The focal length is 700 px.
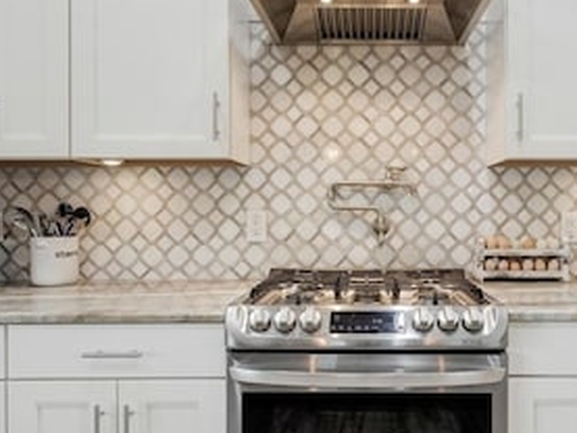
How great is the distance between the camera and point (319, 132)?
2.79 metres

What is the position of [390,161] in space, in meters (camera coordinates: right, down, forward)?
(0.41, -0.22, 2.76)

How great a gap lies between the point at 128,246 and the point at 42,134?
586 mm

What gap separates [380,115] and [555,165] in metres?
0.72

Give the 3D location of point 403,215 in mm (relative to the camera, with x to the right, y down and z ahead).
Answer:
(461, -5, 2760)

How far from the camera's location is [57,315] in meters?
2.13

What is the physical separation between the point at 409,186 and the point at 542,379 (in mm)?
978

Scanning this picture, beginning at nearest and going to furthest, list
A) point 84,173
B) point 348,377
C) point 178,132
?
point 348,377
point 178,132
point 84,173

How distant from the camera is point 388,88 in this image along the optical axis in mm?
2758

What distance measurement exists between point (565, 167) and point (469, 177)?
0.39 metres

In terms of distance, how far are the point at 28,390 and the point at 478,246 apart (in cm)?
164

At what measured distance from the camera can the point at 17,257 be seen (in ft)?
9.60

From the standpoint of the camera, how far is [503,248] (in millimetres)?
2589

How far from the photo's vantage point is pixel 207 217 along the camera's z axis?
2.84 meters

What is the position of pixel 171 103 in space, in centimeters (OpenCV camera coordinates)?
(-39, -39, 244)

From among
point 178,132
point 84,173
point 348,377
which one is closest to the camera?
point 348,377

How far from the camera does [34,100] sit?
2.49 meters

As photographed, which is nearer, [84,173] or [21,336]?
[21,336]

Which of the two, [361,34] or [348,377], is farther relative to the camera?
[361,34]

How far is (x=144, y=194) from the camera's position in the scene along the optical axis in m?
2.87

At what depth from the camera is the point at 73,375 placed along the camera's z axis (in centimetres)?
214

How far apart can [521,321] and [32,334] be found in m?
1.43

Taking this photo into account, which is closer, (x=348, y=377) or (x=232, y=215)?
(x=348, y=377)
